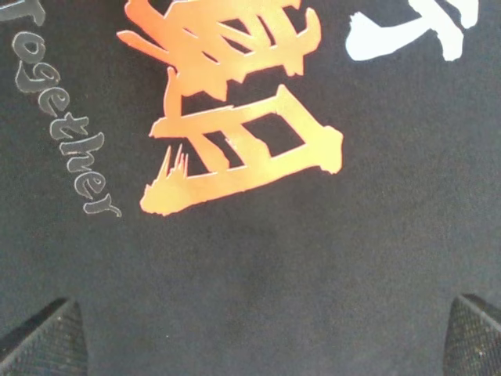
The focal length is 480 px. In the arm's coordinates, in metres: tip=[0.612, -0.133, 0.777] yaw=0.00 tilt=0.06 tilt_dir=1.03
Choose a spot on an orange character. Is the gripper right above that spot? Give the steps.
Orange character: at (236, 150)
Going straight down, the gripper lands at: (247, 210)
Error right in the image: about -0.005 m
Error up in the image: about 0.024 m
Image right, in the arm's axes = (cos(yaw), sin(yaw)) = (cos(0.00), sin(0.00)) = (1.000, 0.000)
Image up, in the arm's axes = (-sin(yaw), cos(yaw)) = (0.000, 1.000)
Move = error right * image right + error up * image up = -0.005 * (1.000, 0.000) + 0.024 * (0.000, 1.000) = (-0.005, 0.024) m
Target = tip + move = (0.612, -0.133) + (-0.005, 0.024) = (0.607, -0.109) m
Length of the move = sqrt((-0.005)^2 + 0.024^2) = 0.025 m
Lined up (within 0.02 m)? 0.025 >= 0.02, so no
